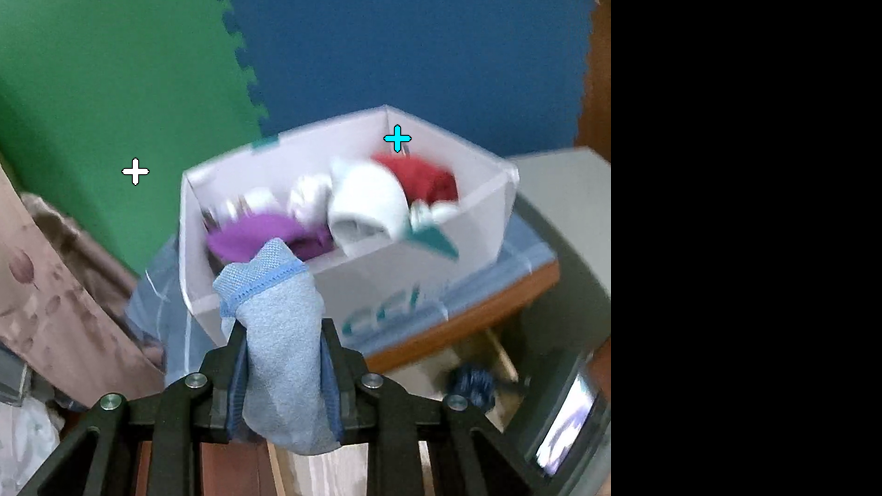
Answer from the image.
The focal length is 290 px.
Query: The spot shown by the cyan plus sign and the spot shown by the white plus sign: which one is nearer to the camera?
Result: spot shown by the cyan plus sign
